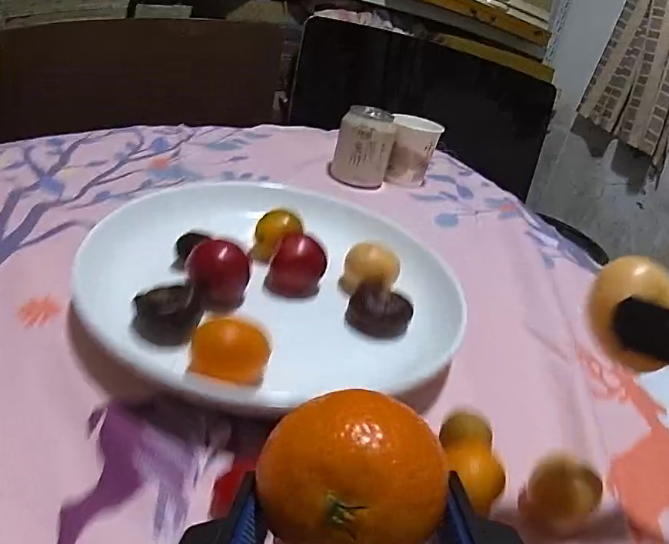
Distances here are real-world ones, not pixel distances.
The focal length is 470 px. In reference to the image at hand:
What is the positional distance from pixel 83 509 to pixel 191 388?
74 millimetres

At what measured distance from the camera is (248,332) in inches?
9.08

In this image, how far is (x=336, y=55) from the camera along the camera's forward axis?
127.1cm

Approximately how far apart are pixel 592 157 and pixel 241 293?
1.693 metres

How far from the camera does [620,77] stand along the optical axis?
132.7cm

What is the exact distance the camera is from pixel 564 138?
5.475 ft

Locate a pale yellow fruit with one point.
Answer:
[624,291]

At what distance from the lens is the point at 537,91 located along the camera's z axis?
1.569 meters

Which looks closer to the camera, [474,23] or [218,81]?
[218,81]

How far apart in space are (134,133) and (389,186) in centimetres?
34.3

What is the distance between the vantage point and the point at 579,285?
453 millimetres

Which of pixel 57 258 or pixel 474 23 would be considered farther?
pixel 474 23

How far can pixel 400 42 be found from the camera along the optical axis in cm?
131.5

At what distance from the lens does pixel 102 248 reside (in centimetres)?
28.8

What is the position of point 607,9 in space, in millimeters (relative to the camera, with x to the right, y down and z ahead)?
(1008, -1077, 1400)

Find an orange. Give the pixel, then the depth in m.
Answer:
[351,492], 0.084 m

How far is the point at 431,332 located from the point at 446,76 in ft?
4.443

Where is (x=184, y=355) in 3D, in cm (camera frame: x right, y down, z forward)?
(-8.3, 4.3, 24.8)

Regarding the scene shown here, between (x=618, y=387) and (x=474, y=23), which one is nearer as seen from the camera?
(x=618, y=387)
